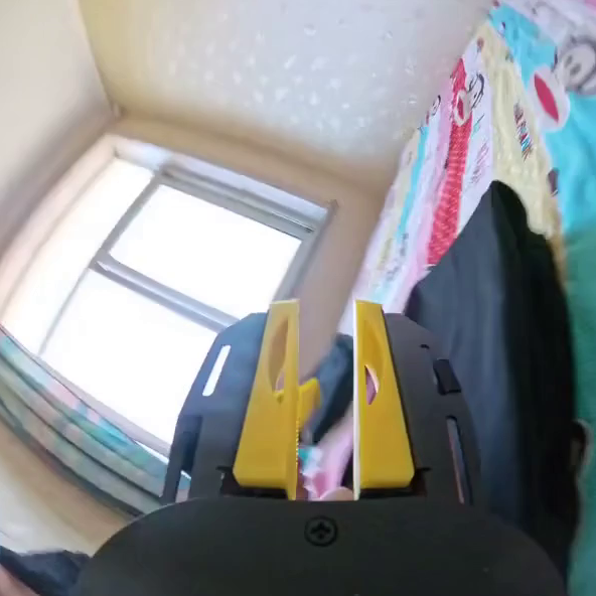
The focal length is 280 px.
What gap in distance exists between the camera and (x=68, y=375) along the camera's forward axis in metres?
1.309

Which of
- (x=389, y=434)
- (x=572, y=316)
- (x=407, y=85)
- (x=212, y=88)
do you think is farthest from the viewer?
(x=212, y=88)

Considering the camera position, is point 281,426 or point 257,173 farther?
point 257,173

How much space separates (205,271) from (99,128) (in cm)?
157.8

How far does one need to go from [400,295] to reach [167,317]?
1.335 meters

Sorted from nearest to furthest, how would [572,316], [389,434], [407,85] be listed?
[389,434] → [572,316] → [407,85]

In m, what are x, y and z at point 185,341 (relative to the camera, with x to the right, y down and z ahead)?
(-0.617, 0.233, 1.474)

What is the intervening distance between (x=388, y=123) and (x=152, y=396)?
6.108ft

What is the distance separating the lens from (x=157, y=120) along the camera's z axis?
5.866 feet

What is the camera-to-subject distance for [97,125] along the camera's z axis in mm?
1693

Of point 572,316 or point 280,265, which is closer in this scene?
point 572,316

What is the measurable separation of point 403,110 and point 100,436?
2054 mm

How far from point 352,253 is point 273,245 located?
516 millimetres

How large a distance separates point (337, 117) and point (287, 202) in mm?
603

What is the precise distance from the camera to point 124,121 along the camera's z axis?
5.839ft

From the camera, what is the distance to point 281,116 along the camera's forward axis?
147.1cm

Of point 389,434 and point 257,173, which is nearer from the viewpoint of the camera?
point 389,434

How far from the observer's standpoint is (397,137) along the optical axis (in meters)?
1.300

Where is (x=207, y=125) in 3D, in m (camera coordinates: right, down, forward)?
(-0.635, -1.189, 1.711)

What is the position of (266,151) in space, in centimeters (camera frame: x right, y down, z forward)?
(-22.1, -97.1, 174.4)

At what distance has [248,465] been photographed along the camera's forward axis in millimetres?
60

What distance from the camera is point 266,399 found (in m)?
0.076

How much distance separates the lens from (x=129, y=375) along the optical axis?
135.9cm
